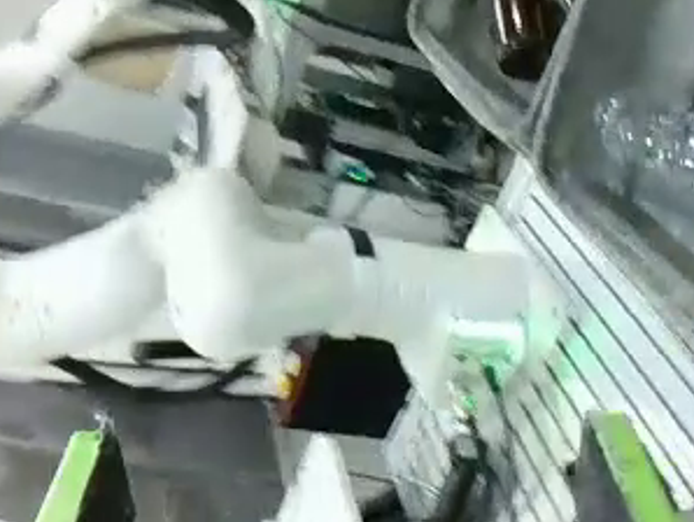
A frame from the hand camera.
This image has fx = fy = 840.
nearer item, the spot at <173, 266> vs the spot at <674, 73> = spot at <674, 73>
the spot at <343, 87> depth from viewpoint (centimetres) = 241.9
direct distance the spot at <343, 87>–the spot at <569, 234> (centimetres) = 162.3
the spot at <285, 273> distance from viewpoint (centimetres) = 86.0
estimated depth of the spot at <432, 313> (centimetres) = 91.6
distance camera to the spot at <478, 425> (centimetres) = 94.9
